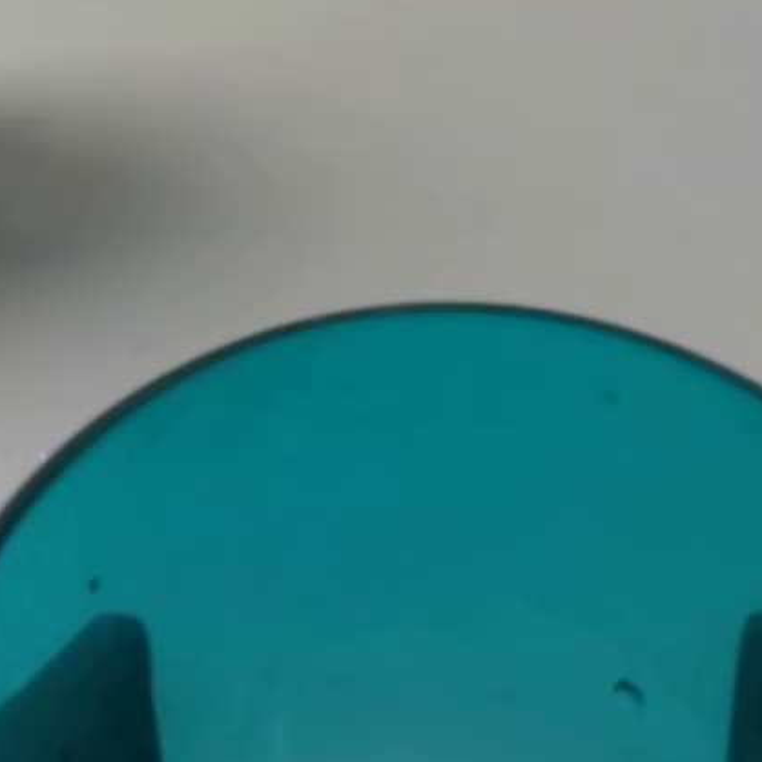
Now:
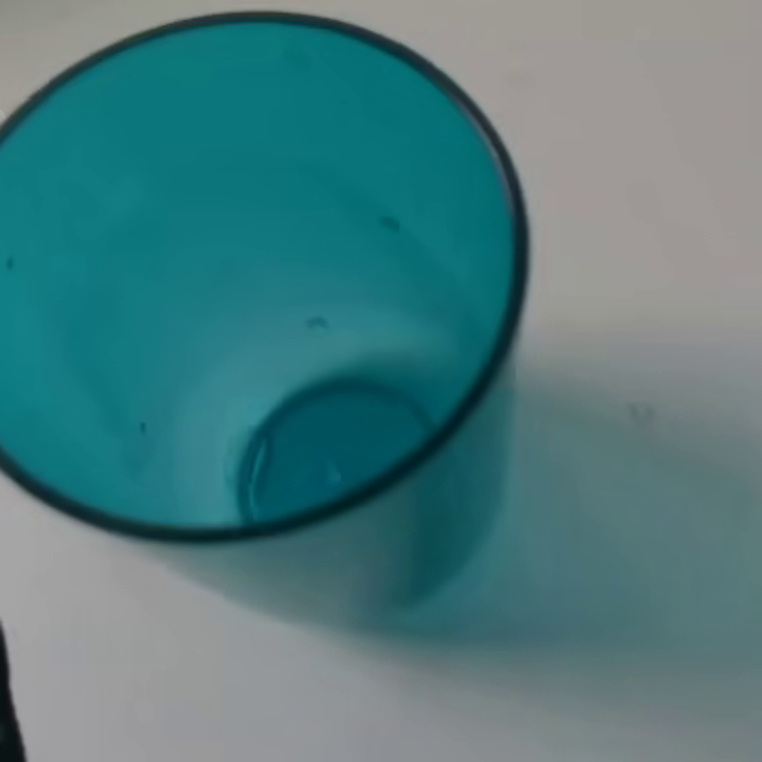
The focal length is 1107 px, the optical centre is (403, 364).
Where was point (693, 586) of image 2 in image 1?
out of view
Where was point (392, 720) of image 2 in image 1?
out of view
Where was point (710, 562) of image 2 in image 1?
out of view
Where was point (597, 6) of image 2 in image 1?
out of view
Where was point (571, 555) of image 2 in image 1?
out of view
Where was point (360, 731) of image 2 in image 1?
out of view
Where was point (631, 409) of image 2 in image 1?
out of view
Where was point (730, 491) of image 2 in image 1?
out of view
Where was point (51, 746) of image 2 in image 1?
out of view
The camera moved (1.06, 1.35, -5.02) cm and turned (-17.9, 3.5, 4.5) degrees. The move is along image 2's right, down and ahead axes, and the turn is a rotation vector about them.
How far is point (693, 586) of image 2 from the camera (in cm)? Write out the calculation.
Match in image 1: out of view, so can't triangulate
Depth ~ 21.3 cm
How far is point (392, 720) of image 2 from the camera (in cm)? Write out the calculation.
Match in image 1: out of view, so can't triangulate
Depth ~ 20.7 cm
